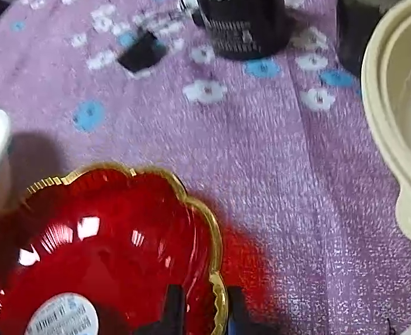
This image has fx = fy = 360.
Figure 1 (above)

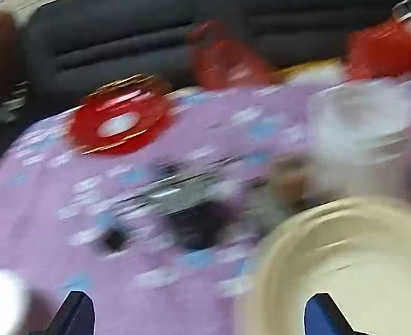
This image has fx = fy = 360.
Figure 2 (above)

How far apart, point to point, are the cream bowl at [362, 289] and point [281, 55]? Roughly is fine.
42 in
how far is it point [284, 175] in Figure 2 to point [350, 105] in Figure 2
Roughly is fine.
3 in
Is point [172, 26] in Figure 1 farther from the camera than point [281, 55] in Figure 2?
No
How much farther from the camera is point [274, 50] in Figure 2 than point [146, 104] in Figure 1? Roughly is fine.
38 in
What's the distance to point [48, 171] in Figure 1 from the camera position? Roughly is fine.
9 in
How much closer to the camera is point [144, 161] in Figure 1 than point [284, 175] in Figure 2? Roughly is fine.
2 in
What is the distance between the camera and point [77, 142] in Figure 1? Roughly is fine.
9 in
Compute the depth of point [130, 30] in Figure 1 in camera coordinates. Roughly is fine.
12 in
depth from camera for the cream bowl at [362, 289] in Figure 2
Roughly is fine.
10 in
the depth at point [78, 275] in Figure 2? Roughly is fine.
13 in
